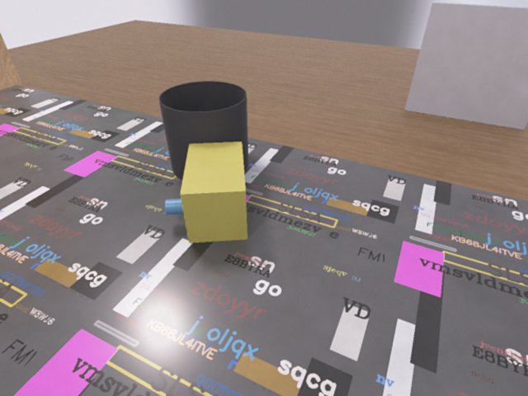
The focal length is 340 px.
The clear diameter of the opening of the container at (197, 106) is 0.110 m.
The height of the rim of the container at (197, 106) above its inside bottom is 0.096 m.
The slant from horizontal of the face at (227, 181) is 0°.
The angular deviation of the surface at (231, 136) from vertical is 0°.
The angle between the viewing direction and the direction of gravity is 53°.
